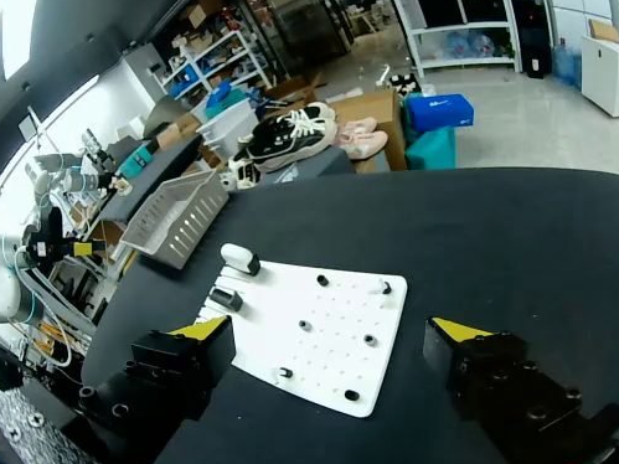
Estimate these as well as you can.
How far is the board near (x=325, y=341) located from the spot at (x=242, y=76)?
3.91 m
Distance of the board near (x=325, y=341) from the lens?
0.27 m
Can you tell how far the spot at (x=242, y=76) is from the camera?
3.22 m
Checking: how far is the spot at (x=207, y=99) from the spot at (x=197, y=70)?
1.64 m
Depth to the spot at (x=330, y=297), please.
0.30 m
